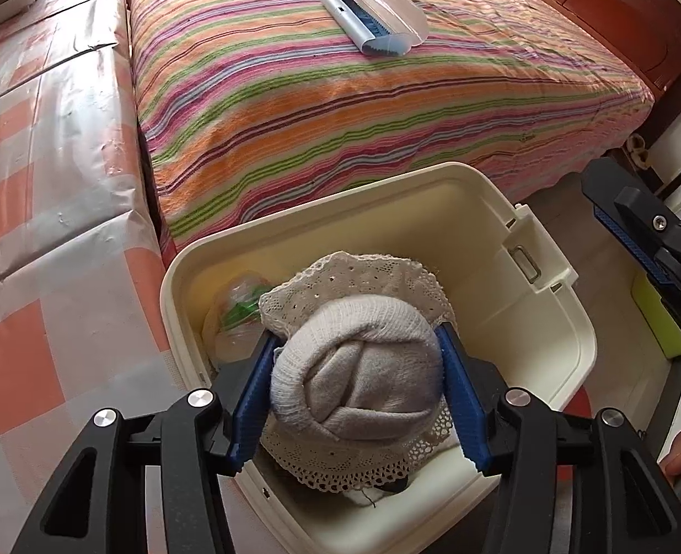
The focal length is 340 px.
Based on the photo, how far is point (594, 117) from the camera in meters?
0.59

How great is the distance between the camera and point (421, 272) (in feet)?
0.38

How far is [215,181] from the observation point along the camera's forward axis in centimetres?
21.2

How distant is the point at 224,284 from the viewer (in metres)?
0.16

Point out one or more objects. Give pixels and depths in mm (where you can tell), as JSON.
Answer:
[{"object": "cream plastic bin", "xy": [548, 274], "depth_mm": 207}, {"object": "striped bed", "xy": [355, 81], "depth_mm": 249}, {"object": "lace cuff", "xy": [354, 275]}, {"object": "clear plastic bottle", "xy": [234, 324]}]

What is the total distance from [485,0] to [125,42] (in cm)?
84.8

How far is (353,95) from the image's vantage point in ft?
0.80

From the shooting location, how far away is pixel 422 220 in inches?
9.19

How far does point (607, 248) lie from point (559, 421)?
142.4 centimetres

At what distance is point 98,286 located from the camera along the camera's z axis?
13.5 cm

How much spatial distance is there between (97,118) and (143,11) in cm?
29.7

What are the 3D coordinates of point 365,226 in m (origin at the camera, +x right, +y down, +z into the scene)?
(0.015, -0.030, 0.203)

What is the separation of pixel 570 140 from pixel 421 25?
1.901ft

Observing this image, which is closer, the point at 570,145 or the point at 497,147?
the point at 497,147

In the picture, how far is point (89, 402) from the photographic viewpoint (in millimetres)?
112

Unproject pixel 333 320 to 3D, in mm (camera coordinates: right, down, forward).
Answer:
(-2, 12, 95)

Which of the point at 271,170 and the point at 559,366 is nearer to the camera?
the point at 559,366

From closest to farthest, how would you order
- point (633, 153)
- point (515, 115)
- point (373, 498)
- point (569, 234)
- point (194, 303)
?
point (194, 303) < point (373, 498) < point (515, 115) < point (569, 234) < point (633, 153)
